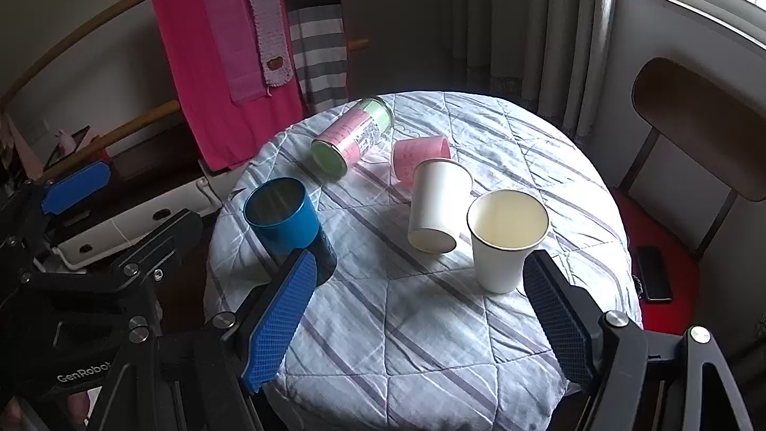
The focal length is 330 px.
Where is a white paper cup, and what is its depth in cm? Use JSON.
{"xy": [443, 183], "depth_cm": 34.6}
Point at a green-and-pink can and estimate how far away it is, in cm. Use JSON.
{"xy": [340, 147], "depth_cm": 42.6}
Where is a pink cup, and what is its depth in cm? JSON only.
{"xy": [407, 152], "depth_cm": 41.3}
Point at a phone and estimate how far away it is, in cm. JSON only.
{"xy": [646, 257], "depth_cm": 59.7}
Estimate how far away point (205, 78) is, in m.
0.964
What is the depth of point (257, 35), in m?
0.979
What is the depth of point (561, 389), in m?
0.236
